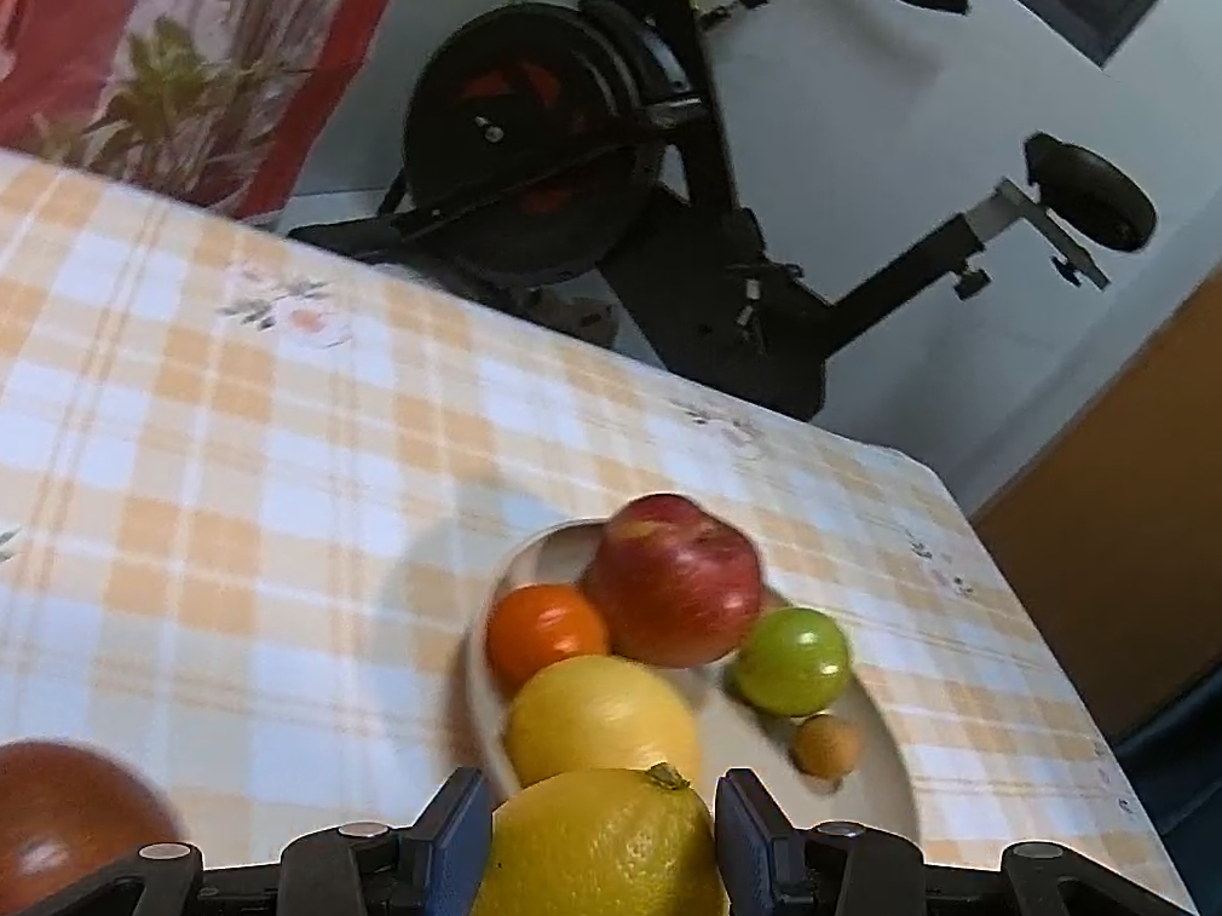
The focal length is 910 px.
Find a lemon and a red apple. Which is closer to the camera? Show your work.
Lemon: pixel (593, 710), depth ≈ 25.1 cm
Red apple: pixel (674, 580), depth ≈ 31.3 cm
Compare the depths: 25.1 < 31.3
Closer: lemon
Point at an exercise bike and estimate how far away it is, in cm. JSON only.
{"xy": [546, 115], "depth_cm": 125.7}
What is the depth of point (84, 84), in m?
0.567
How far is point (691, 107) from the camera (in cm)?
117.4
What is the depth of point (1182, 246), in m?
1.132
